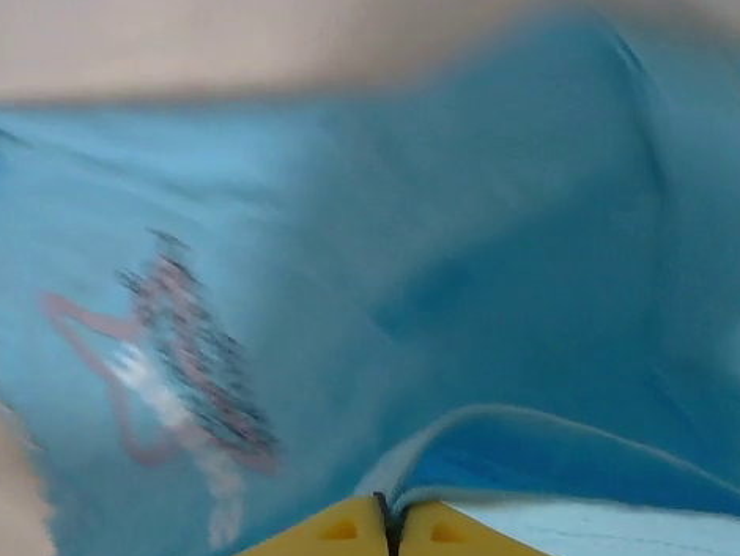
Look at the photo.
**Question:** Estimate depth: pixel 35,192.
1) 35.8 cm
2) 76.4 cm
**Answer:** 1) 35.8 cm

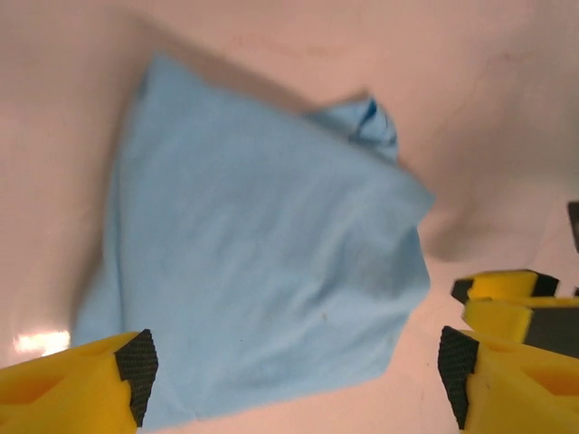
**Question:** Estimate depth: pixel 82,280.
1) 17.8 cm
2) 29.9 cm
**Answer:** 1) 17.8 cm

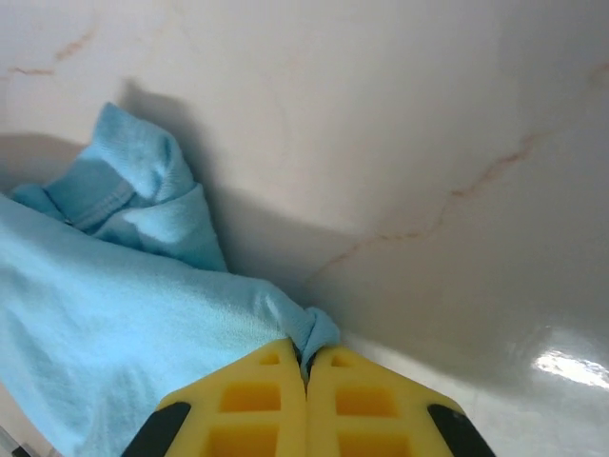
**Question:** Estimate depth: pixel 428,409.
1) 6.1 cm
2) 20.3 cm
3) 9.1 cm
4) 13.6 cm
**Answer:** 1) 6.1 cm

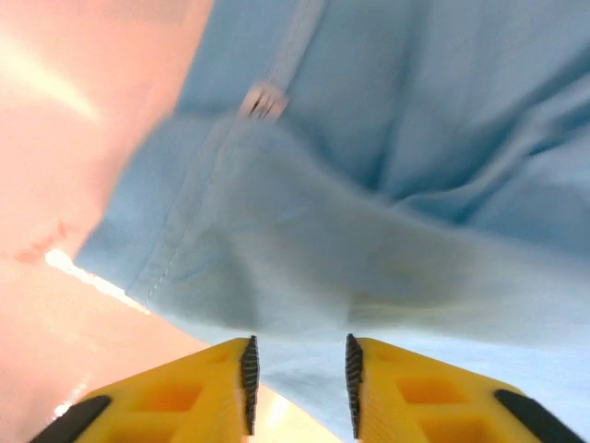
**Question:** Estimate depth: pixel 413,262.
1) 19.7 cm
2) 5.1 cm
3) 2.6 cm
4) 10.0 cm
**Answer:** 4) 10.0 cm

